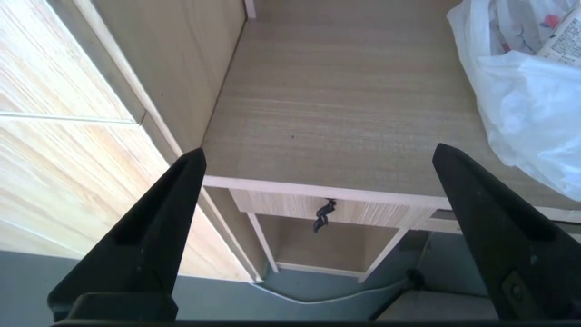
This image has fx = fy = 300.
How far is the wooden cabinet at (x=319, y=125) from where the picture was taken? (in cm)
approximately 41.1cm
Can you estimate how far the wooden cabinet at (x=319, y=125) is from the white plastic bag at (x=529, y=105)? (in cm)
approximately 24.1cm
